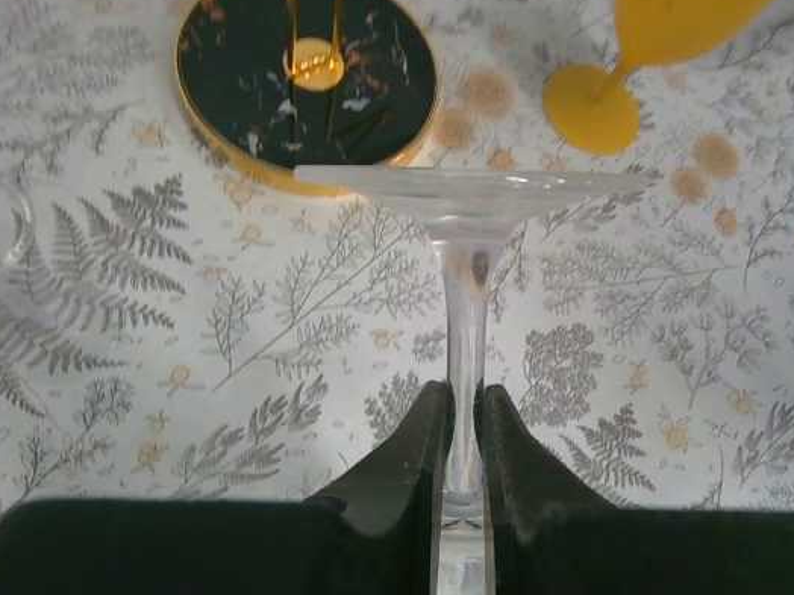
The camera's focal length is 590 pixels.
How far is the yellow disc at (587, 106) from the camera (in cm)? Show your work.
True size: about 7.3 cm
Edge pixels: (554, 74), (626, 145)
Size in pixels = sqrt((626 - 554)^2 + (145 - 74)^2) = 101 px
Depth = focal length * true size / size in pixels = 590 * 7.3 / 101 = 42.6 cm
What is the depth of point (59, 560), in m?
0.033
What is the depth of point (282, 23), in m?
0.354
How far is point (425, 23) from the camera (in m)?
0.407
